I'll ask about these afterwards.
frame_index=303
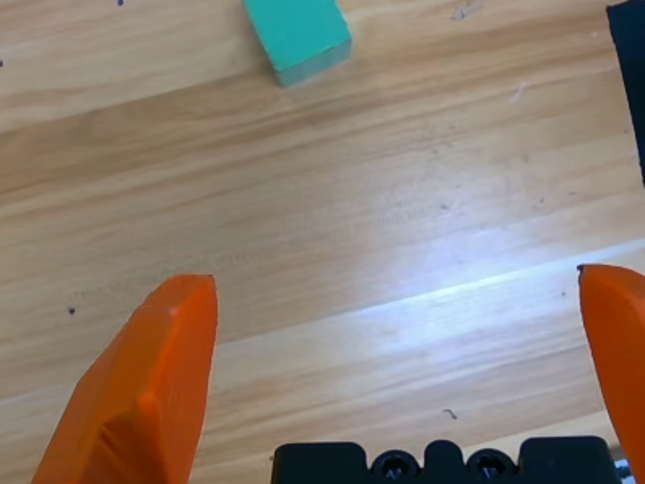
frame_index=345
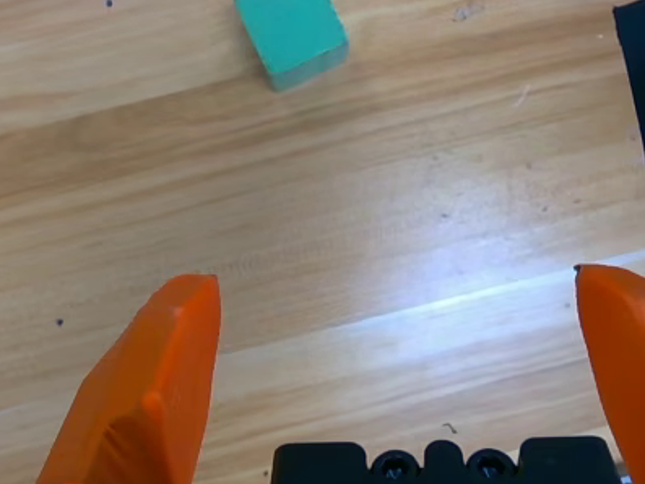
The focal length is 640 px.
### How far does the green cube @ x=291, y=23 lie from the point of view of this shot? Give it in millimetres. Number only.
294

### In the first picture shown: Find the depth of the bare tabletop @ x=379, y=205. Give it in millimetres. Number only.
350

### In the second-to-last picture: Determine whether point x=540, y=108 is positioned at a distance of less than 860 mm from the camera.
yes

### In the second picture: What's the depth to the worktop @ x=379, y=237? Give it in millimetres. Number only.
339

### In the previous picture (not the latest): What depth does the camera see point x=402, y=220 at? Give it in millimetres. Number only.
350

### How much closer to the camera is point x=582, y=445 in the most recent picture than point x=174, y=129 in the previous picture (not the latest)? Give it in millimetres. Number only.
271

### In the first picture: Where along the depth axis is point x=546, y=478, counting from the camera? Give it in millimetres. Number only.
74

